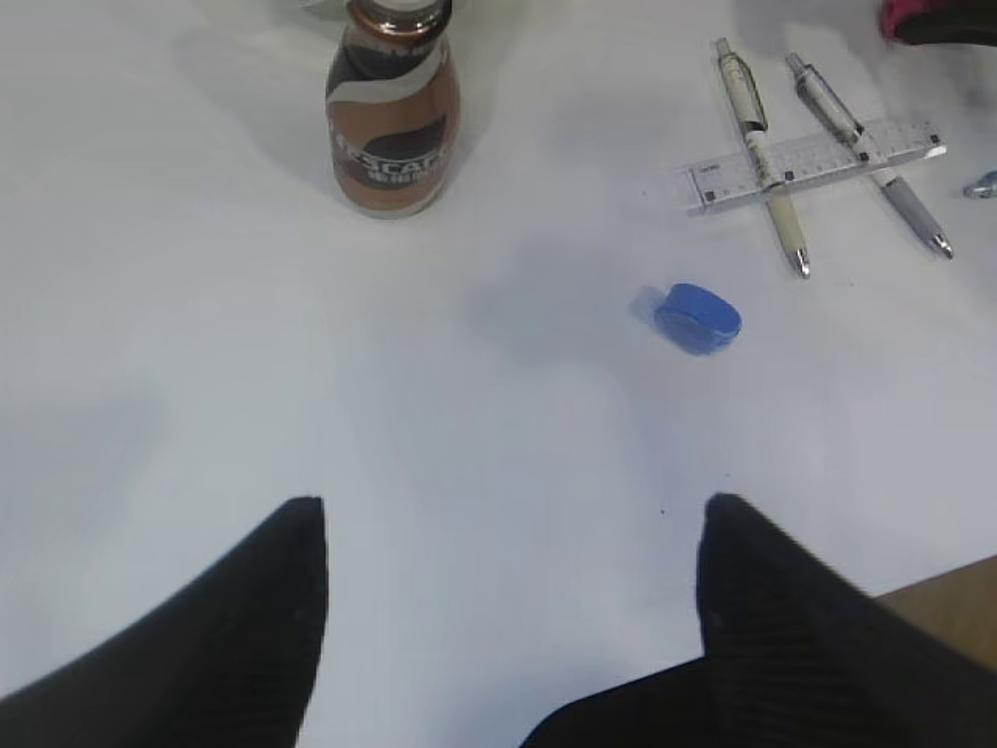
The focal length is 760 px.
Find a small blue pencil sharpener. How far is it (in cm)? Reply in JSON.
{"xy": [701, 323], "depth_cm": 37.5}
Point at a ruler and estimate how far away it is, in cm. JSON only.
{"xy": [714, 186], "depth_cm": 42.8}
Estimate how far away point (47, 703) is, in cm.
6.7
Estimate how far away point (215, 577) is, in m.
0.09
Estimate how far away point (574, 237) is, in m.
0.41
